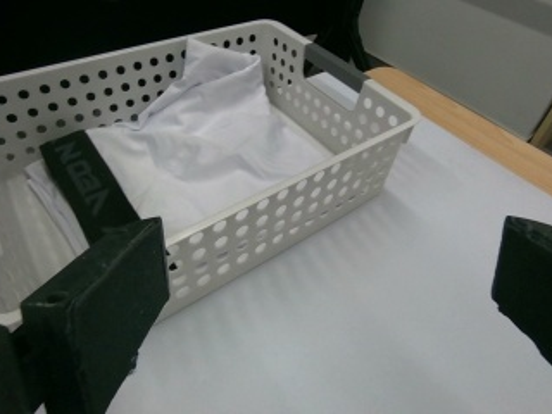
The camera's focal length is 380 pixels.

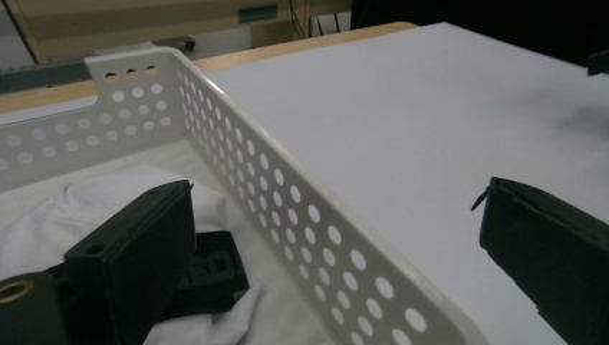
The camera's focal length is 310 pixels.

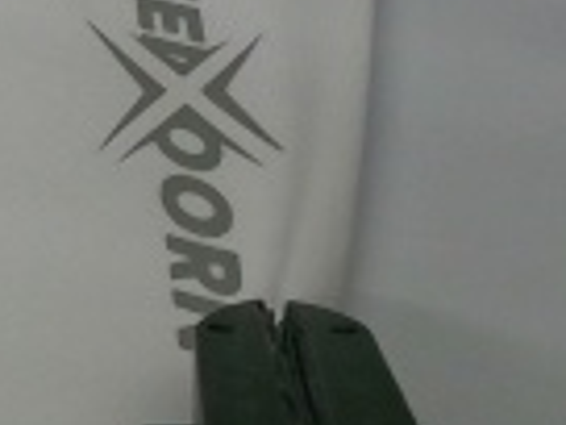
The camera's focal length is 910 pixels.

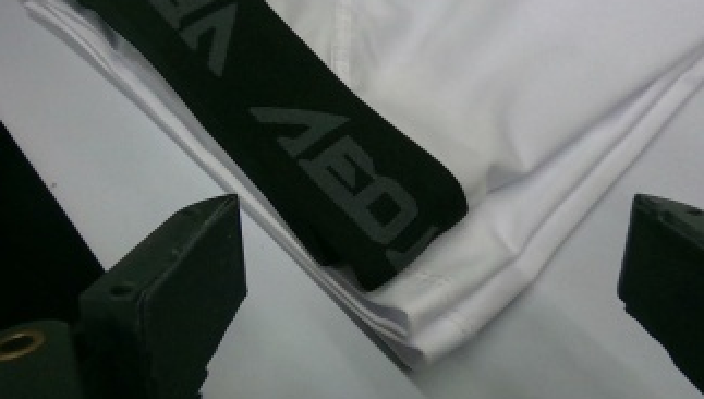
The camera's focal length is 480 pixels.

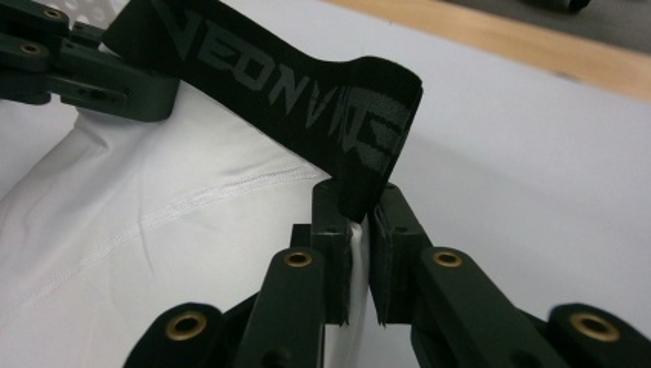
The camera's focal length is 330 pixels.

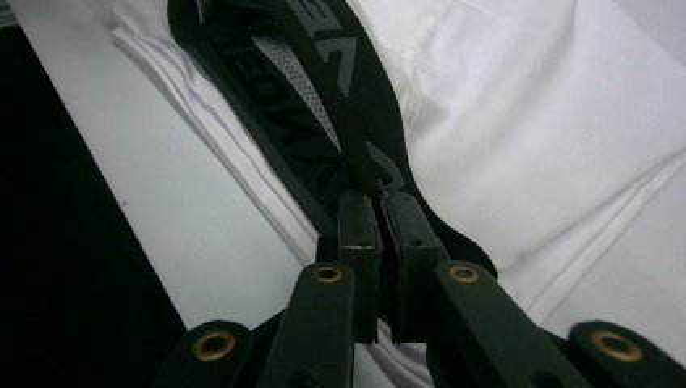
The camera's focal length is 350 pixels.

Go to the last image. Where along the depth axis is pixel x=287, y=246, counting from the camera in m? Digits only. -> 0.120
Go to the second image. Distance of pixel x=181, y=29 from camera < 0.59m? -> No
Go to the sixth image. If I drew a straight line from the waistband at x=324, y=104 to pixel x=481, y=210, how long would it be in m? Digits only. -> 0.078
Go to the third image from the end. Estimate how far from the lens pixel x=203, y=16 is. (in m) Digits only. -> 0.141
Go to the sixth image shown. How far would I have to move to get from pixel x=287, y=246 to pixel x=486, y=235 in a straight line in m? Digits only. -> 0.073
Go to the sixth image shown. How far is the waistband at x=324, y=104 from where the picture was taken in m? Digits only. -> 0.092
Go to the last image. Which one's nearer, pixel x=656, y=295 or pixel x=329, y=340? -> pixel x=329, y=340
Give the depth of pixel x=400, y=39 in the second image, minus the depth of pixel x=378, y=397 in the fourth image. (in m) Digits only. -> 0.450
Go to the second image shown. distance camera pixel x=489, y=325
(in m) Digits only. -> 0.182
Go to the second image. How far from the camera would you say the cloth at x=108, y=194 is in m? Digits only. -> 0.169
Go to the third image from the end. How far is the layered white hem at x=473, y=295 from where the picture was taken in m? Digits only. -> 0.120
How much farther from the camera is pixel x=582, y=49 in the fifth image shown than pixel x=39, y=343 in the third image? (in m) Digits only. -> 0.163
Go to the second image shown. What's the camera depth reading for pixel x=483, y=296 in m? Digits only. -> 0.195
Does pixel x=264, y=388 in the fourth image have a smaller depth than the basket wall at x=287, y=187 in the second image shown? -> Yes
